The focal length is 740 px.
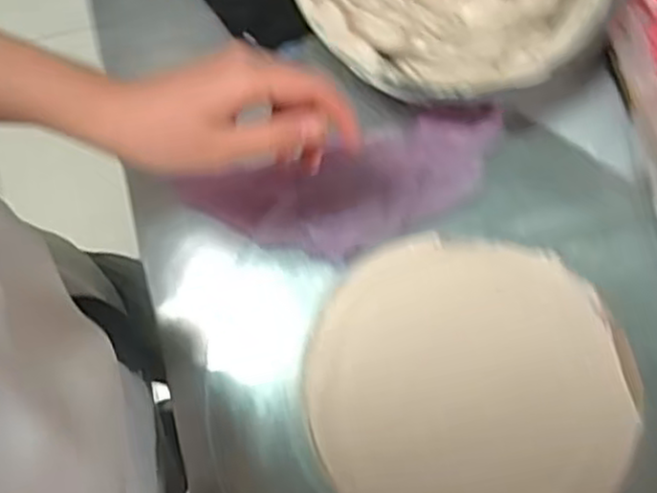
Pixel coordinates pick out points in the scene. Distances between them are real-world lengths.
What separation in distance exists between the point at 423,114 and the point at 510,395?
0.22 metres

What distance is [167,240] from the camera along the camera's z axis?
557 mm

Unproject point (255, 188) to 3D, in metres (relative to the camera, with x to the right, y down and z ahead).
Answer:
(-0.054, -0.044, 0.547)

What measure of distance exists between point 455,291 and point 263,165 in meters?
0.18

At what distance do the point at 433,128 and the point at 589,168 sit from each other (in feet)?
0.40

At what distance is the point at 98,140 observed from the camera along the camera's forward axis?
0.35 meters

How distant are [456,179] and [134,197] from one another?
24.1 centimetres

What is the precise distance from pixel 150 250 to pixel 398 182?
193mm

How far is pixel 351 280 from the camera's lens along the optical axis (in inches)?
18.07

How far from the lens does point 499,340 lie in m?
0.45

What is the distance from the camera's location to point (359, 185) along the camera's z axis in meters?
0.54

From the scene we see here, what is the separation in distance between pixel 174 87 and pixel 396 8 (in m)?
0.27

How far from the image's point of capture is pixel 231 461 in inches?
23.98

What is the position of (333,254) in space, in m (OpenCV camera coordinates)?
(0.003, 0.005, 0.552)

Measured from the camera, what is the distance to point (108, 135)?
0.35 meters

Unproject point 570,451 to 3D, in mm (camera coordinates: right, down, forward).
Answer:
(139, 117, 432)

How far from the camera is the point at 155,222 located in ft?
1.82

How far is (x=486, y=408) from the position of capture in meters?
0.44
